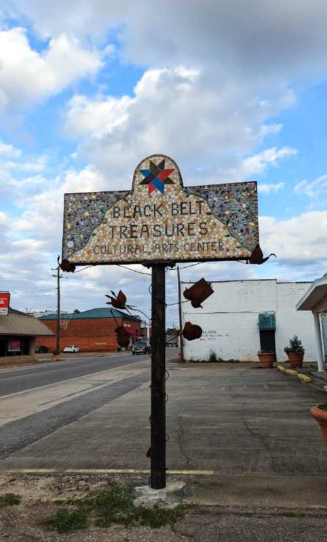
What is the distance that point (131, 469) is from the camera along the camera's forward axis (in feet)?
18.1

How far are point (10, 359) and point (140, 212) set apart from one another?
123 feet

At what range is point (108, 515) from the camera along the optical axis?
157 inches

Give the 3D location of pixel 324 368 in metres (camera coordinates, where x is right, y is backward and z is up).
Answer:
(7.68, -19.62, -4.66)

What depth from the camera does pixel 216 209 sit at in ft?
16.9

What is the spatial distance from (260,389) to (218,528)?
10.5 m

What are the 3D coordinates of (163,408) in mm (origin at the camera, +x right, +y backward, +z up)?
(4, -4727, -1572)

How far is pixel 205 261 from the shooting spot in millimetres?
5027

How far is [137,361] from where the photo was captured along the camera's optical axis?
3662 centimetres

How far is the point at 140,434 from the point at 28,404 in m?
5.57

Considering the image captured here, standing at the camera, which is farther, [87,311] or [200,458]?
[87,311]

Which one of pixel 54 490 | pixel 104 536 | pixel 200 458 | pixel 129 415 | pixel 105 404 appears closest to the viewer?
pixel 104 536

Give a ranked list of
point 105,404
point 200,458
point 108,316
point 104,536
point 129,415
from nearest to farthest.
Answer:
point 104,536, point 200,458, point 129,415, point 105,404, point 108,316

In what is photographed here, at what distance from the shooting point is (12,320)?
3841cm

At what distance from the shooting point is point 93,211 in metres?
5.45

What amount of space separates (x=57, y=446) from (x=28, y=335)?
120ft

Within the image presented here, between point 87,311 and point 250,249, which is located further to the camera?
point 87,311

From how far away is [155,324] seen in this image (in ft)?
15.9

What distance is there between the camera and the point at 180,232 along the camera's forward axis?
5.13m

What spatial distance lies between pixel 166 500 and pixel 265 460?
2.05m

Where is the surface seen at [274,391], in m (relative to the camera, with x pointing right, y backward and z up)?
(3.50, -13.02, -3.81)

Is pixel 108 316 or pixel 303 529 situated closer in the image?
pixel 303 529

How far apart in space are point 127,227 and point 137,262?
0.50 metres
